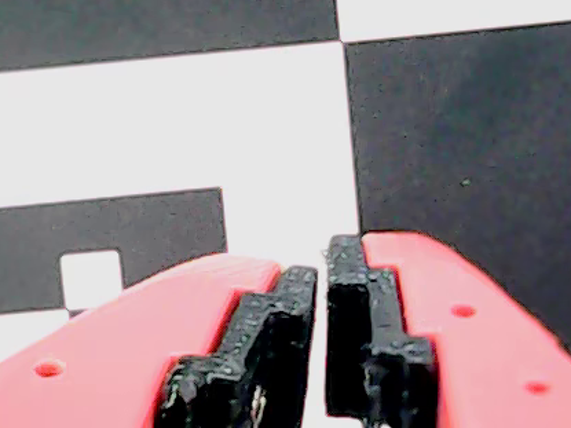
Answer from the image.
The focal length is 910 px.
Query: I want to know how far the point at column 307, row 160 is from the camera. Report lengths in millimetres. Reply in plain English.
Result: 114 millimetres, roughly.
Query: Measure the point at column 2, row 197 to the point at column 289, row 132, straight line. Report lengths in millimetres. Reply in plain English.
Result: Around 38 millimetres.
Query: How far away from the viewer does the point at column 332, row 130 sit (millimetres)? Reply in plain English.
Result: Roughly 114 millimetres from the viewpoint.
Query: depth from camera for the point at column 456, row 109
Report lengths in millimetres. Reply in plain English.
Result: It's roughly 113 millimetres from the lens.
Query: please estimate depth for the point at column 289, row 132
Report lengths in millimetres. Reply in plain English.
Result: It's 114 millimetres away.
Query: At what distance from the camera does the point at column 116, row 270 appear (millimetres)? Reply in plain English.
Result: That's 116 millimetres.
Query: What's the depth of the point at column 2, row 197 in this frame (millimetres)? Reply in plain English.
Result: Around 117 millimetres.
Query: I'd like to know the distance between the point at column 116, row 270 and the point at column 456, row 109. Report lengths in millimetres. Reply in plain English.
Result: Approximately 48 millimetres.
